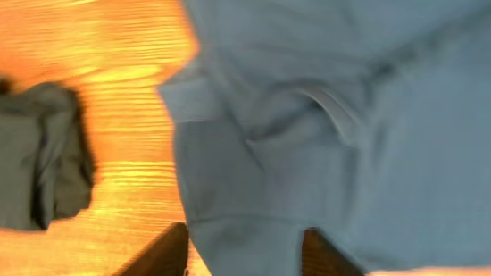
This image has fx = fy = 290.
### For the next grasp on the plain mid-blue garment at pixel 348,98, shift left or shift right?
right

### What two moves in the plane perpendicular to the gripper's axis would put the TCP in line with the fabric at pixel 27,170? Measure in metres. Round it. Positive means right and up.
(-0.25, -0.11)

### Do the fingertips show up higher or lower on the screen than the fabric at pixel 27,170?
lower

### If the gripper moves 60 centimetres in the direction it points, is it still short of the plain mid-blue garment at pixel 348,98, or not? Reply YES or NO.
NO

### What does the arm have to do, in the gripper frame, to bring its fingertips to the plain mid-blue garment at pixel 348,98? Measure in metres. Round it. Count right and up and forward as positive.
(0.12, -0.04, 0.25)

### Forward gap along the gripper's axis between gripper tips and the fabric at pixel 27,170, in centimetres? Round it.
20

